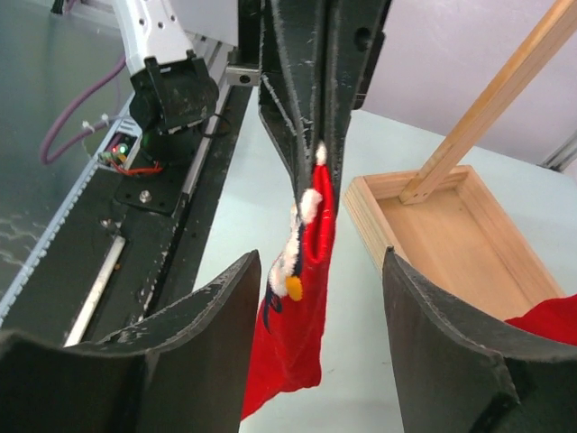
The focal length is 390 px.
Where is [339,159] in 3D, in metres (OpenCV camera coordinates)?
(0.023, -0.025, 0.169)

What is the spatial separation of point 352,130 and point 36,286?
51.4 cm

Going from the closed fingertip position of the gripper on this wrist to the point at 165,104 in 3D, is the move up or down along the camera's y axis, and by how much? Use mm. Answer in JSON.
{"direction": "up", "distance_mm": 138}

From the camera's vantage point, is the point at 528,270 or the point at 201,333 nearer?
the point at 201,333

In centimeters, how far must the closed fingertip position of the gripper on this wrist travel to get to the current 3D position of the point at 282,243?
37.0

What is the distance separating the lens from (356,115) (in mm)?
720

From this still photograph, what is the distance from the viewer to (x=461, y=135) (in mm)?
489

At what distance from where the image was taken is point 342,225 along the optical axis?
0.559 m

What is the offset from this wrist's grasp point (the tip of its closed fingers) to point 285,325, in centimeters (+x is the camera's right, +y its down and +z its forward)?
(-1.4, 3.3, 2.9)

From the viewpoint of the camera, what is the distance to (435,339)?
0.260 ft

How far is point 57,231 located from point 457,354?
18.91 inches

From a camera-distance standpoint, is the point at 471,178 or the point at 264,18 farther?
the point at 471,178

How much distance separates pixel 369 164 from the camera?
2.128ft

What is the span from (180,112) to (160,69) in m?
0.048

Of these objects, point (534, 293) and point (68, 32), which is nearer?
point (534, 293)

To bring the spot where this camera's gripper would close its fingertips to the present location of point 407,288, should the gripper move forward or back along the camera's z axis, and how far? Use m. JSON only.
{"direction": "back", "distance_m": 0.045}

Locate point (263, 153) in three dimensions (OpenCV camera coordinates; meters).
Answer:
(-0.037, -0.097, 0.606)

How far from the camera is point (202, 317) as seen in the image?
8.7cm

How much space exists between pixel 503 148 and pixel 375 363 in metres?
0.642

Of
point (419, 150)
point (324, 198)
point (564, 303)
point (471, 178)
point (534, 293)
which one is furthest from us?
point (419, 150)

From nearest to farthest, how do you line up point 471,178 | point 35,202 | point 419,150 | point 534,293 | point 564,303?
point 564,303
point 35,202
point 534,293
point 471,178
point 419,150

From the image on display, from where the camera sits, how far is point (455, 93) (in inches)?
29.55

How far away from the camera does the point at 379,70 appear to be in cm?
74.1

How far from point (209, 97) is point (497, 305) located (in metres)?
0.477

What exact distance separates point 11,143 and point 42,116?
58mm

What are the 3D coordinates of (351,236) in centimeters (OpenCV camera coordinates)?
(9.0, 2.9, 54.9)

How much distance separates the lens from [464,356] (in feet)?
0.207
